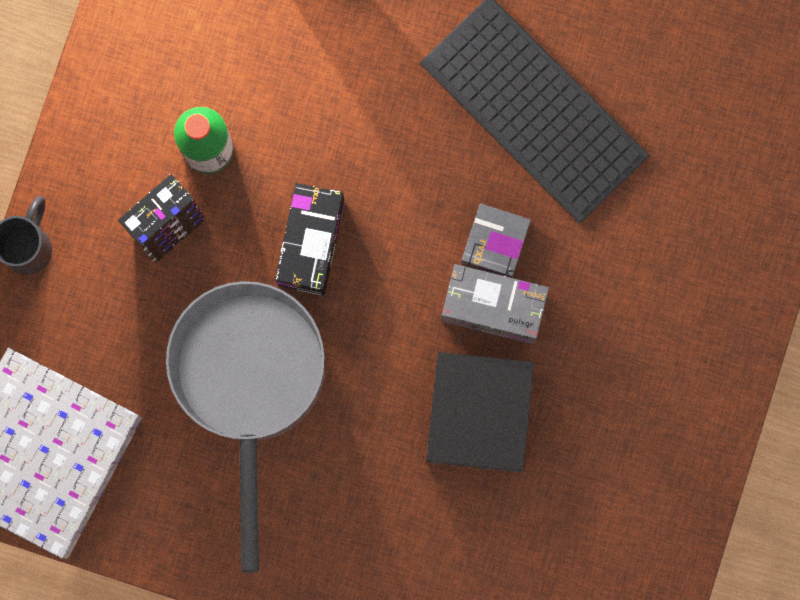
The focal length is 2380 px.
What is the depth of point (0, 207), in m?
3.871
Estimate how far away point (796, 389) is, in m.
3.835
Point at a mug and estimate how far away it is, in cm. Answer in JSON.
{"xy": [25, 241], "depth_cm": 313.7}
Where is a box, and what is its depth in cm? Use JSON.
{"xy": [310, 239], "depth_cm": 306.6}
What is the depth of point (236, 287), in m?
3.043
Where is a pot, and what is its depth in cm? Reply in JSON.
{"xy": [246, 376], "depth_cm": 311.7}
